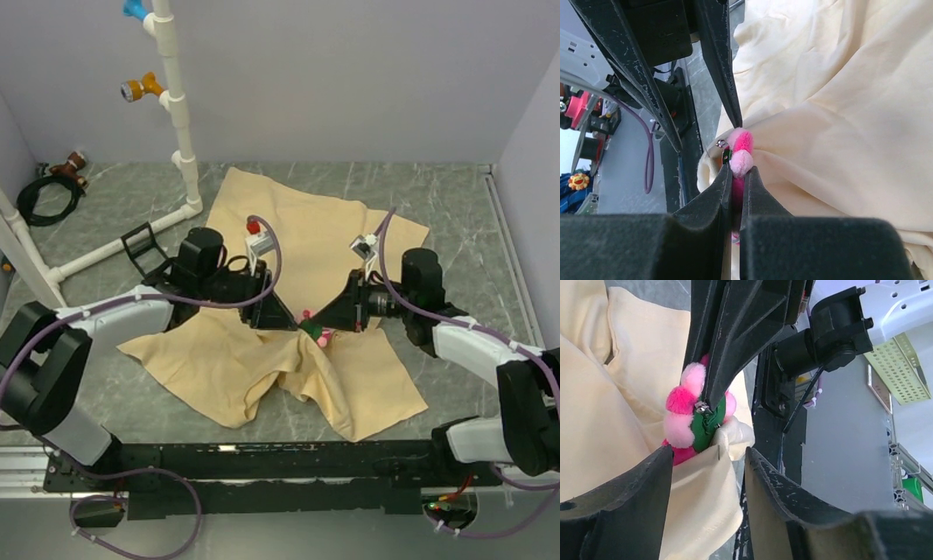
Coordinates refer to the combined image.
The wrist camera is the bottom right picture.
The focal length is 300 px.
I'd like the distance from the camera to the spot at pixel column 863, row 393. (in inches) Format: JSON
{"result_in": 29.7}

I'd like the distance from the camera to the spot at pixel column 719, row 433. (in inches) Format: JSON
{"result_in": 6.5}

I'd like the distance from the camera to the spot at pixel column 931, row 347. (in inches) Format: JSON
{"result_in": 43.7}

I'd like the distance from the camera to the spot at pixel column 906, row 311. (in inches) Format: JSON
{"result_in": 14.2}

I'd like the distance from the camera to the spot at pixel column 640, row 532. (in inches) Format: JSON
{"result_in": 3.2}

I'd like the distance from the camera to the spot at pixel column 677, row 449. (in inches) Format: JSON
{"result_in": 5.9}

